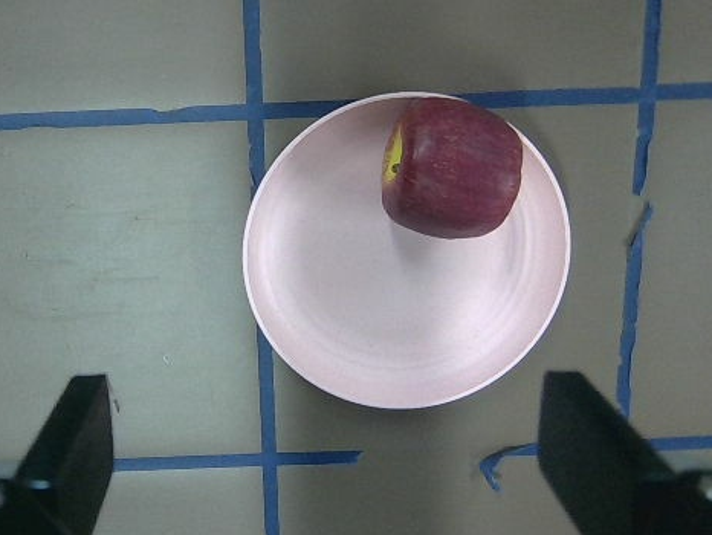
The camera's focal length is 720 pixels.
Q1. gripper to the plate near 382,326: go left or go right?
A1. Right

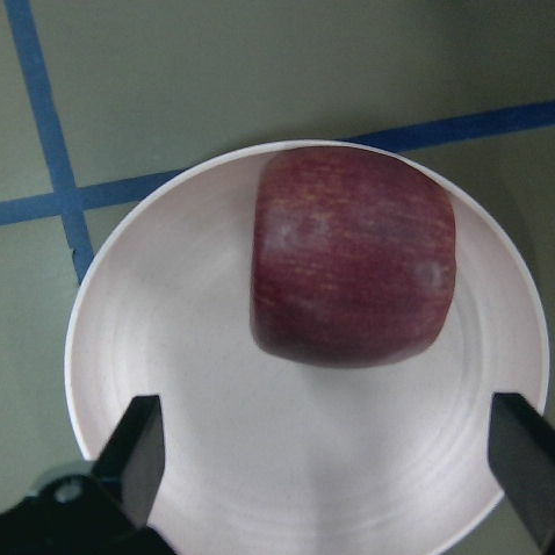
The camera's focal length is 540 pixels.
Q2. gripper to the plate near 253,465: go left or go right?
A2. Left

